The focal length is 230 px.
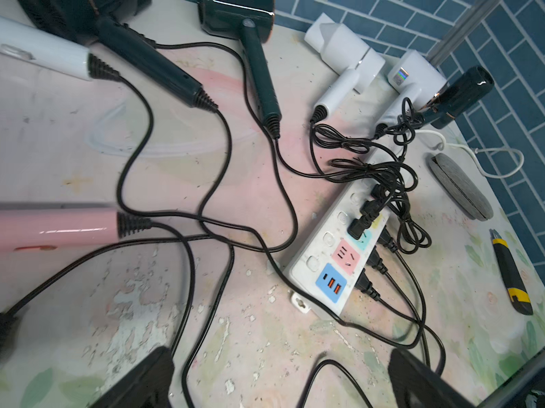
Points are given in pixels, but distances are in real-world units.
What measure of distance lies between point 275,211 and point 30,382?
0.266 meters

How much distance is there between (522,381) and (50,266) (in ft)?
2.179

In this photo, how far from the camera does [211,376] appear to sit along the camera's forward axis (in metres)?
0.218

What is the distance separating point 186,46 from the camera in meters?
0.376

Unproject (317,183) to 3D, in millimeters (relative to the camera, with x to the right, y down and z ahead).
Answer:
(73, -28, 360)

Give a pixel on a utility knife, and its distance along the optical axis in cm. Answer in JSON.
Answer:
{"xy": [511, 279], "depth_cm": 41.6}

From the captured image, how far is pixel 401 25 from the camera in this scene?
59.0 centimetres

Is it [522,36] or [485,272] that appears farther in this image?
[522,36]

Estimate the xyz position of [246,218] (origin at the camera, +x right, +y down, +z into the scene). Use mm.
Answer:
(-33, 19, 296)

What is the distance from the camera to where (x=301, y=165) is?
1.194 feet

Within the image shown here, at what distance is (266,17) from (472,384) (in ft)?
2.021

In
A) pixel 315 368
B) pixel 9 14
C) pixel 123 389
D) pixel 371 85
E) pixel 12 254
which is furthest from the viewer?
pixel 371 85

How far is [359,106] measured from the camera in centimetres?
47.5

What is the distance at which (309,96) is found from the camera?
43.3cm

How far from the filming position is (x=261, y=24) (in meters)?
0.387

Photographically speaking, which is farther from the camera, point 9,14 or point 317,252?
point 9,14

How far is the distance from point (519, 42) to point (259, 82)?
65.7 centimetres

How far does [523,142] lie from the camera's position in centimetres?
54.2
